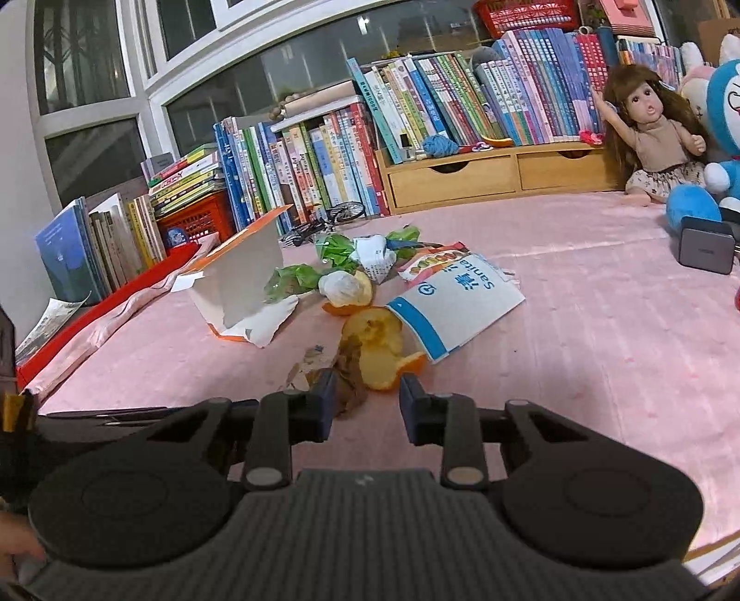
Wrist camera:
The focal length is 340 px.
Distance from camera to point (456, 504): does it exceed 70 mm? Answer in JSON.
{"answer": false}
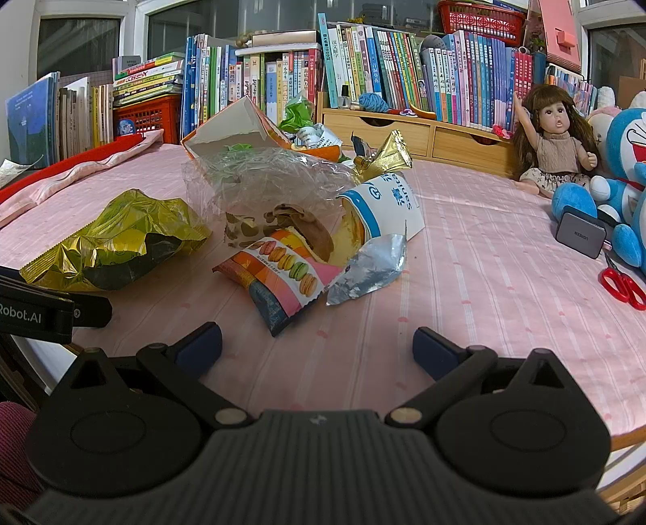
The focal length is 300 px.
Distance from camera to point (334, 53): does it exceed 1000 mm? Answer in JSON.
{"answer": false}
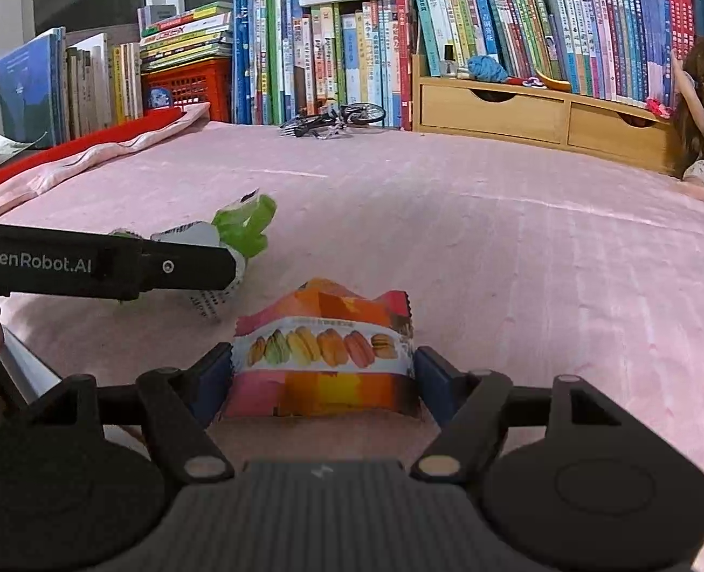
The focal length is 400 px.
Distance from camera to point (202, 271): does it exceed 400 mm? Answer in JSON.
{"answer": false}
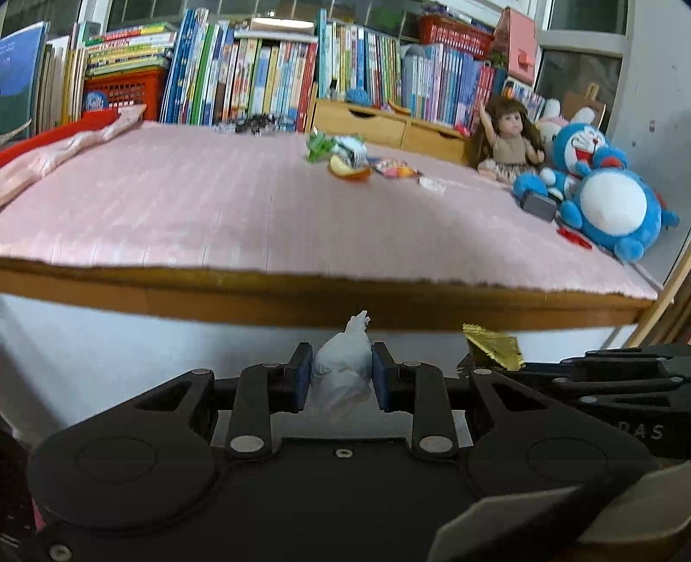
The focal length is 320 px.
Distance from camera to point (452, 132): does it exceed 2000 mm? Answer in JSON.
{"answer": false}
